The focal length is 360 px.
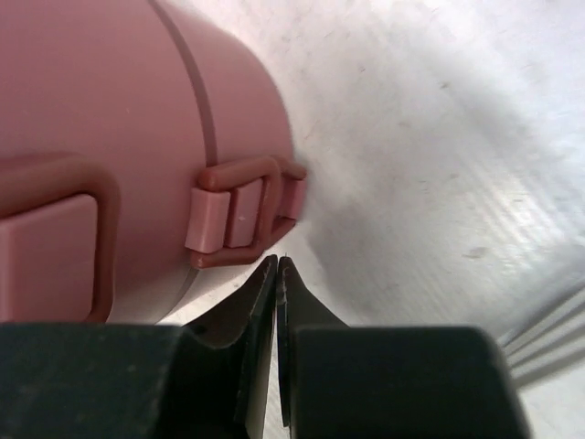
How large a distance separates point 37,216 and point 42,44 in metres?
0.032

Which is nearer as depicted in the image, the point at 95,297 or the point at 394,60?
the point at 95,297

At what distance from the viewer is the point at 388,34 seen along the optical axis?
0.475ft

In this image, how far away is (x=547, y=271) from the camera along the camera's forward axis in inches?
5.40

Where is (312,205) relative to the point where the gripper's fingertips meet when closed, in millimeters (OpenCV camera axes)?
(15, -26, 21)

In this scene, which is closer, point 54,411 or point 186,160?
point 54,411

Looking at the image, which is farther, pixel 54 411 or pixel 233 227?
pixel 233 227

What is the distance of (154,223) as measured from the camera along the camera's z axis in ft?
0.281

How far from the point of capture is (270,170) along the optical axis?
0.405 feet

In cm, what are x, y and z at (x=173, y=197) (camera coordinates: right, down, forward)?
(-3.0, -0.7, 9.0)

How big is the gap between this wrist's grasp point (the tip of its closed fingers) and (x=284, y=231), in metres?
0.015

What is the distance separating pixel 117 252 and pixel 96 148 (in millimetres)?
22

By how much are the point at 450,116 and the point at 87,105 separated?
5.00 inches

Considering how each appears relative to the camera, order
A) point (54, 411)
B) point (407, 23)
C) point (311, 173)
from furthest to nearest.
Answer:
point (311, 173) > point (407, 23) > point (54, 411)

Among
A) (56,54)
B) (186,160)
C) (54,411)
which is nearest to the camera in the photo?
(54,411)

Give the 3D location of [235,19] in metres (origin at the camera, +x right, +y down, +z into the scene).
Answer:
(-0.027, -0.098, 0.169)

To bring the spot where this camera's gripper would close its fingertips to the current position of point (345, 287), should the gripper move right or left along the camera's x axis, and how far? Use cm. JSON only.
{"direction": "right", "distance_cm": 3.1}

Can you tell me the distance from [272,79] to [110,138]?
0.359ft

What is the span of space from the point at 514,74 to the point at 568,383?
0.401ft

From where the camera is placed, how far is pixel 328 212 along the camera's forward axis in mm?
168

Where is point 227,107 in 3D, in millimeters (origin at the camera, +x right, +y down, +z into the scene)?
(-21, -37, 114)

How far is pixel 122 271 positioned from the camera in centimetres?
8.0

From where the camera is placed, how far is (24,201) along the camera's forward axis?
0.056 meters

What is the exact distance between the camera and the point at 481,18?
0.432 ft

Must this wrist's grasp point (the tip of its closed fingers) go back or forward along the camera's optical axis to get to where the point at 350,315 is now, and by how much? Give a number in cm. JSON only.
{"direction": "forward", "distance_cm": 2.3}

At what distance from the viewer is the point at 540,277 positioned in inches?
5.45

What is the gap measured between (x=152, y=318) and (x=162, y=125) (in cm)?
5.6
